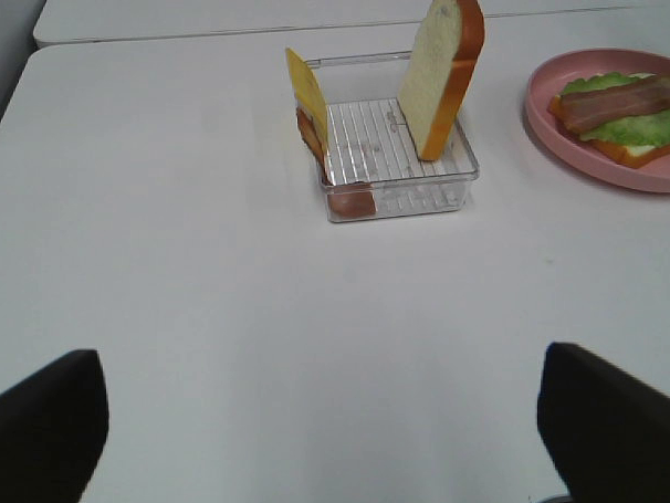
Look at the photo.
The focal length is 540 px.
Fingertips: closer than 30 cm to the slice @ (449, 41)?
No.

